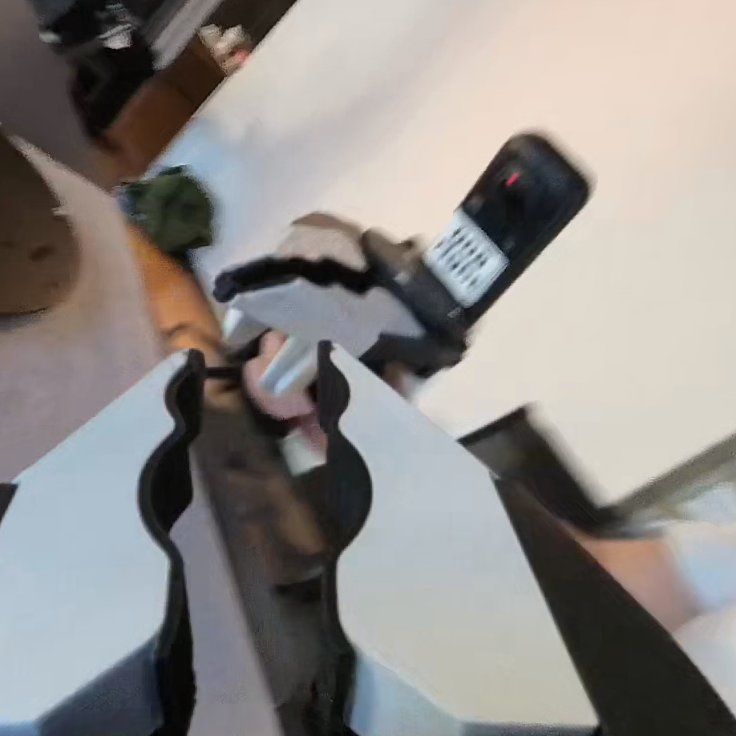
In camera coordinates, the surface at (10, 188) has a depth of 27.3 centimetres.
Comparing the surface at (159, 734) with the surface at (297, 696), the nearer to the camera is the surface at (159, 734).
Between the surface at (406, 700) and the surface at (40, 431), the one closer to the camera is the surface at (406, 700).
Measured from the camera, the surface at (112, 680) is 6.2 centimetres away.
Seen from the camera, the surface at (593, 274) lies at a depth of 236.4 centimetres.
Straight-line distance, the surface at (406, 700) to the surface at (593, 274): 243.1 centimetres.
